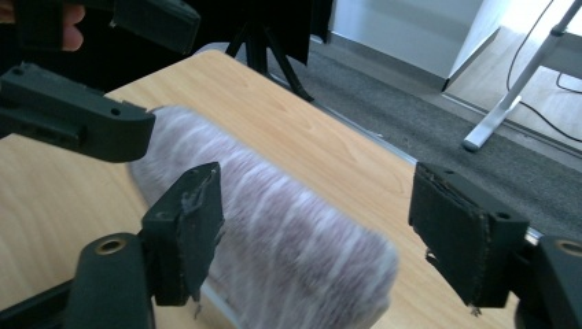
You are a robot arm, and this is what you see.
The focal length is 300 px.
> Is it the spot at pixel (559, 154) or the spot at pixel (320, 177) that's closer to the camera?
The spot at pixel (320, 177).
> Tell me the distance between the camera and the spot at pixel (54, 103).
0.3 ft.
> I need to know if the spot at pixel (541, 88) is closer than 2 ft to the camera. Write 1 for yes and 0 for no.
0
> Does the spot at pixel (434, 113) lie beyond 10 ft of the camera? Write 1 for yes and 0 for no.
0
